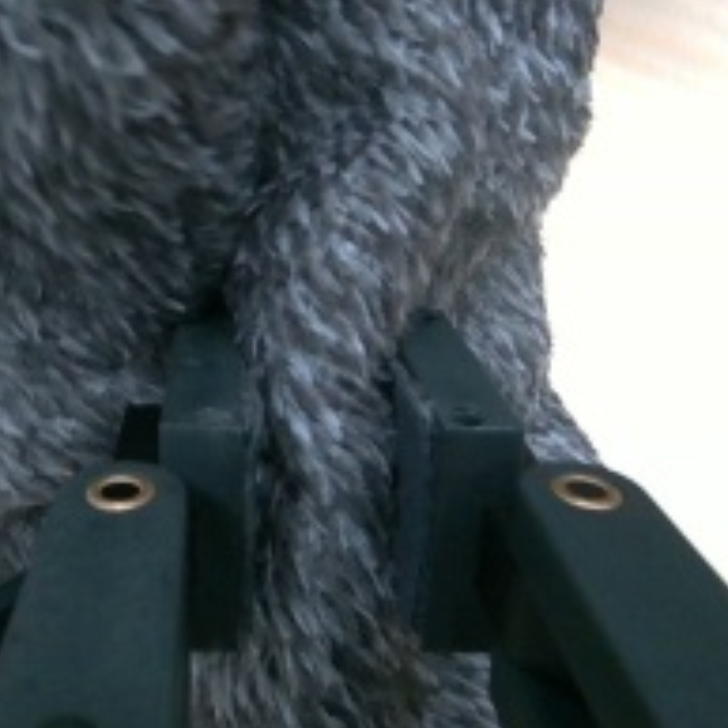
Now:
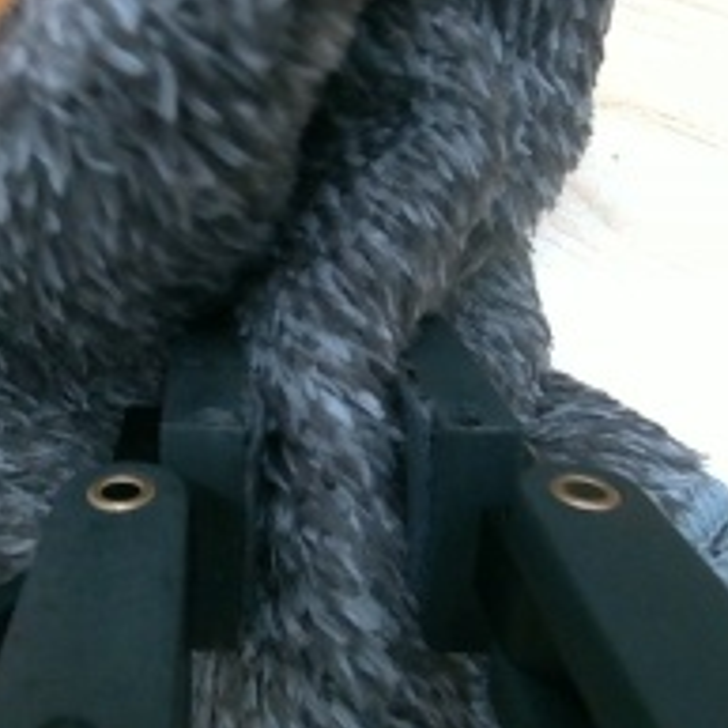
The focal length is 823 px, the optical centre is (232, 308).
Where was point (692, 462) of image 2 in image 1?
hidden
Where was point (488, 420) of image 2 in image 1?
on the gripper
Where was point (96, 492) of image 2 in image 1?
on the gripper
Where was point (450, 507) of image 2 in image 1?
on the gripper
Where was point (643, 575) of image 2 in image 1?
on the gripper
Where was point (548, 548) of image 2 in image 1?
on the gripper
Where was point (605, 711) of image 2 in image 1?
on the gripper
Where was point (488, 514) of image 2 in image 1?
on the gripper
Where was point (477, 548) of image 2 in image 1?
on the gripper
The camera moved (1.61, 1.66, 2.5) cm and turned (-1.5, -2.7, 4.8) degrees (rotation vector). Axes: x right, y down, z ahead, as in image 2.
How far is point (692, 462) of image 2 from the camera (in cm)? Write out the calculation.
Match in image 1: hidden, so can't triangulate
Depth ≈ 10.5 cm
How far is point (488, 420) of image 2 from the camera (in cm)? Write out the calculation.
Match in image 1: it moves with the camera, so can't triangulate
Depth ≈ 7.6 cm
